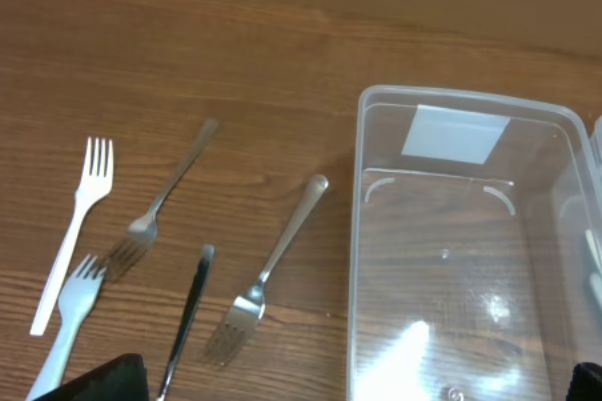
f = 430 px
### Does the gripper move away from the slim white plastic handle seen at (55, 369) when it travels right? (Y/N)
Y

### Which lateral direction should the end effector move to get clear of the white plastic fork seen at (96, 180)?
right

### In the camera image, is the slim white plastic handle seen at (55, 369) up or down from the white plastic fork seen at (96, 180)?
down

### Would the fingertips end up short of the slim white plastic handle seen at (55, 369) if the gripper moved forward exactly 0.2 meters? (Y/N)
N

